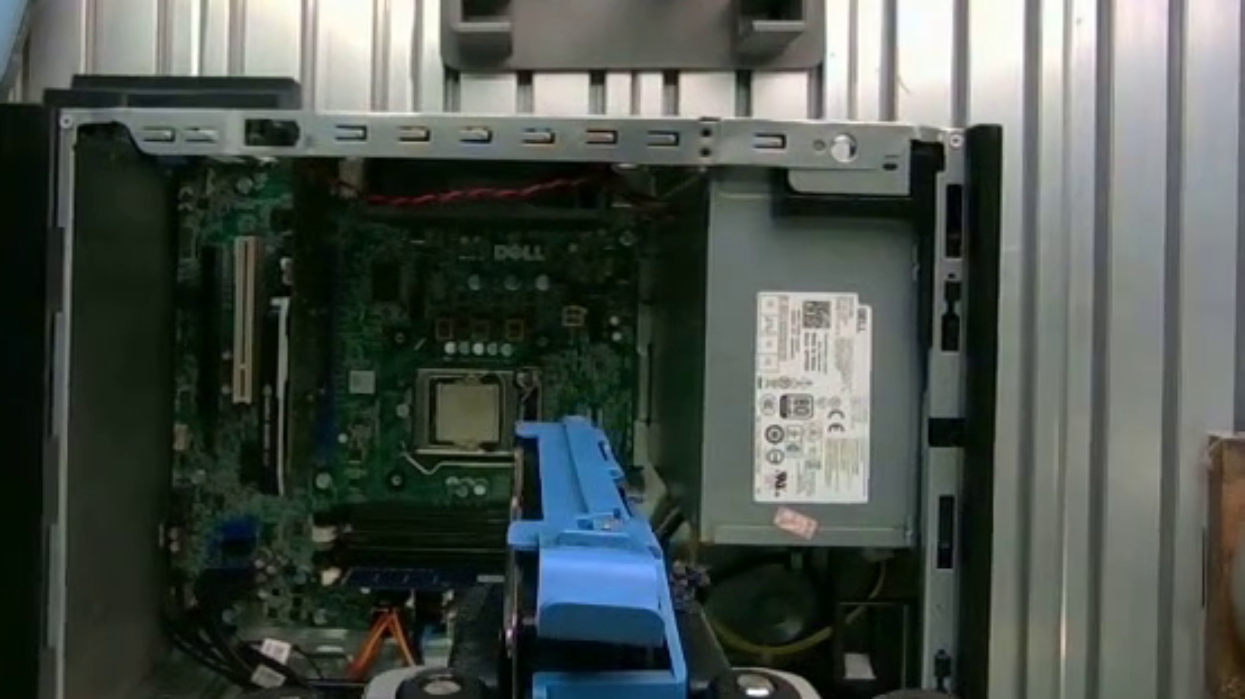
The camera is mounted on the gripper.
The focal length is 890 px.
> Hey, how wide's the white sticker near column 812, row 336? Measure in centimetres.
4cm.
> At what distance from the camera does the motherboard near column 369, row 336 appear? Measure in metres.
0.47m.
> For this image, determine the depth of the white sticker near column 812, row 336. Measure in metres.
0.33m.
